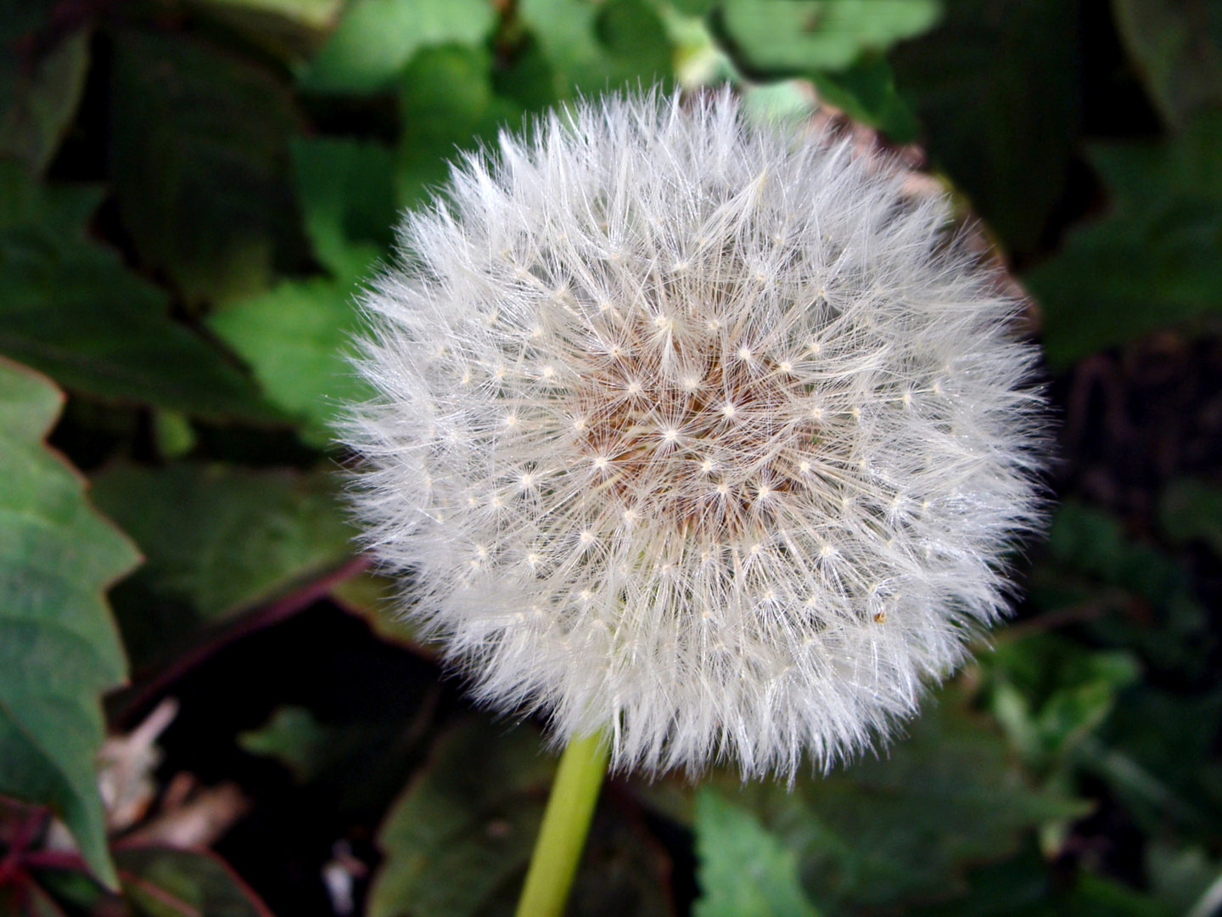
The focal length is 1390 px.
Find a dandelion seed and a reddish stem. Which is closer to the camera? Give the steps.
Dandelion seed: at (730, 422), depth ~ 8.5 cm
Reddish stem: at (238, 632), depth ~ 10.9 cm
Compare the depths: 8.5 < 10.9
Answer: dandelion seed
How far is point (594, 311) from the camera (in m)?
0.087
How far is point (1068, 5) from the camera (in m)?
0.132
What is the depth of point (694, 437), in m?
0.085
